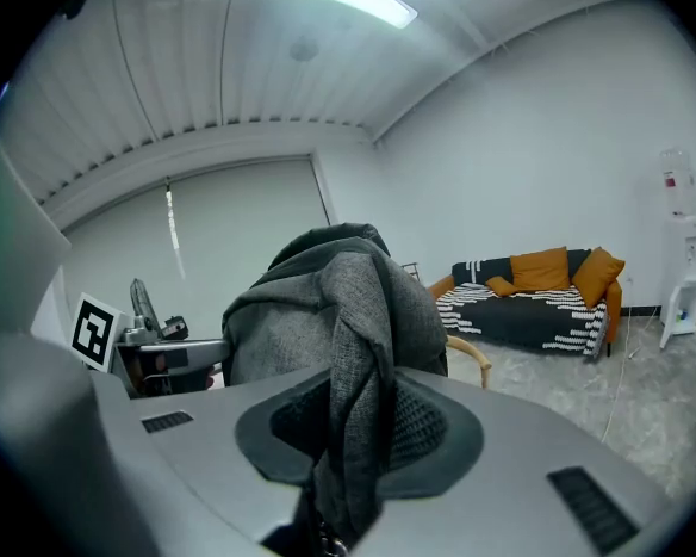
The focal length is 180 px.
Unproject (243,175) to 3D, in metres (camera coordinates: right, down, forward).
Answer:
(-1.525, -1.465, 2.219)

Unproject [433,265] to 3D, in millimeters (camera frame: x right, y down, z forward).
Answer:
(1463, -223, 2906)

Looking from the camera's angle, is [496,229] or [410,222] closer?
[496,229]

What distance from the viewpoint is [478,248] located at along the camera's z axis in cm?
216.0

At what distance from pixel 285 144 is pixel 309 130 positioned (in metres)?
0.435

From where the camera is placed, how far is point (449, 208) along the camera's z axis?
2.340 metres

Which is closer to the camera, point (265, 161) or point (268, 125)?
point (268, 125)

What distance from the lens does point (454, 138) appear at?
1.878 meters

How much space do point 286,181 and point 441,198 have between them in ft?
7.823

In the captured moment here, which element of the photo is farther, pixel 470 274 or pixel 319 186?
pixel 319 186

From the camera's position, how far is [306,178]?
2663 millimetres

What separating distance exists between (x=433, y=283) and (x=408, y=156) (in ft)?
7.379

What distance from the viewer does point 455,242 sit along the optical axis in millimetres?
2435

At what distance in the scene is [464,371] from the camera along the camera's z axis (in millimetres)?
1448

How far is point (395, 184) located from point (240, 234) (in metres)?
2.700

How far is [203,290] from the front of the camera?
1.991 meters

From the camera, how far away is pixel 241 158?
7.001ft

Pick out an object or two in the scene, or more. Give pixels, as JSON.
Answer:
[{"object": "grey strap", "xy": [349, 434]}]
